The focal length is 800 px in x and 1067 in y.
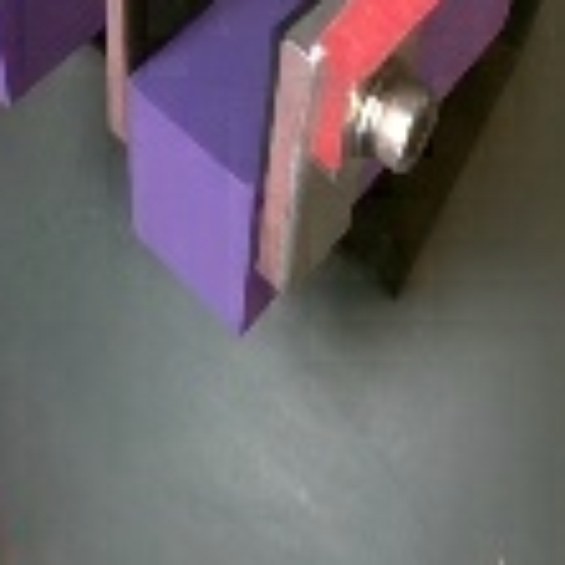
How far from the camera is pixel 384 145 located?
0.404 ft

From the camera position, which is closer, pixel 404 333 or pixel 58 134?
pixel 404 333

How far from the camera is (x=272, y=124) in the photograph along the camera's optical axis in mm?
142

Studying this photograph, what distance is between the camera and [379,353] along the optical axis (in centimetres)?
22.5

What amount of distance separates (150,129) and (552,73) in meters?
0.119

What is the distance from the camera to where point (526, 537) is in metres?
0.212

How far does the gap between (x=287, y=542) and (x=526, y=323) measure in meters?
0.078

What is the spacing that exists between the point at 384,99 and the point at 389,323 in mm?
108

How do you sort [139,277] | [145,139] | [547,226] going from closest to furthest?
1. [145,139]
2. [547,226]
3. [139,277]

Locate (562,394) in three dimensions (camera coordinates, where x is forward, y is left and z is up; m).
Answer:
(0.214, -0.071, -0.022)

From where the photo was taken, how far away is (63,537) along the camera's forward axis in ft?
0.789

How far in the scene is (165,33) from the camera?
0.160m

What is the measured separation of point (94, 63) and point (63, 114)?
0.016m

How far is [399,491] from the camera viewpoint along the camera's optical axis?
0.723ft

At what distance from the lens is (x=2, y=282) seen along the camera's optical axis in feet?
0.831

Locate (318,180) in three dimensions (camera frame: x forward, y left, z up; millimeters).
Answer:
(135, -6, 13)

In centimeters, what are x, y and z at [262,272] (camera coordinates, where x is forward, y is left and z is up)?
(14.8, 0.4, 0.1)

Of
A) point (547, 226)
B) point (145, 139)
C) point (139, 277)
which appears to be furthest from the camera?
point (139, 277)

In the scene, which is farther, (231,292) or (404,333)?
(404,333)

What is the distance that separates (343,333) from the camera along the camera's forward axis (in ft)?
0.746

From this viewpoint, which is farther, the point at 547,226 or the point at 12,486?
the point at 12,486

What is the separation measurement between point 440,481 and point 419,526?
0.011 metres

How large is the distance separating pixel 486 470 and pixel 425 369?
0.083ft
